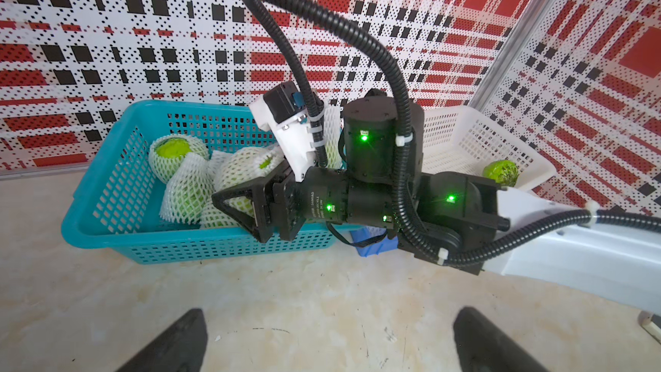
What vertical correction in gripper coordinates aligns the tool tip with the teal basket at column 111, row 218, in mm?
99mm down
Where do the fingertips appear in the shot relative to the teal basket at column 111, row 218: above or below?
below
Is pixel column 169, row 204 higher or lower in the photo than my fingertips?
higher
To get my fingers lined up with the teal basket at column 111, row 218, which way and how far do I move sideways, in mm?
272mm to the left
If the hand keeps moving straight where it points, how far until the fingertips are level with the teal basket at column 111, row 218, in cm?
20.1cm
